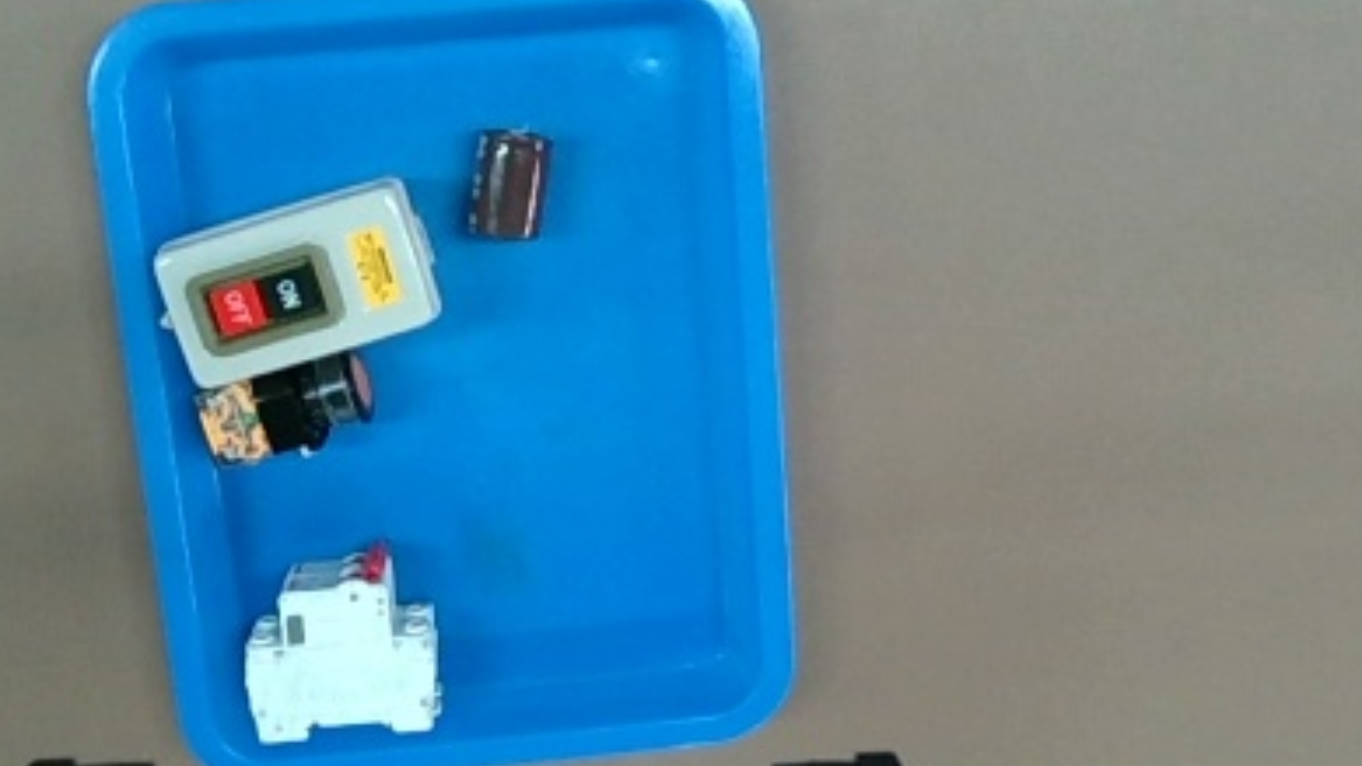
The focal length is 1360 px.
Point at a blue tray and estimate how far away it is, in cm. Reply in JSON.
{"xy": [565, 470], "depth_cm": 59.4}
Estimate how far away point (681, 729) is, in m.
0.588
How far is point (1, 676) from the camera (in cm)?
59.8
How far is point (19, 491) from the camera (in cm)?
58.3
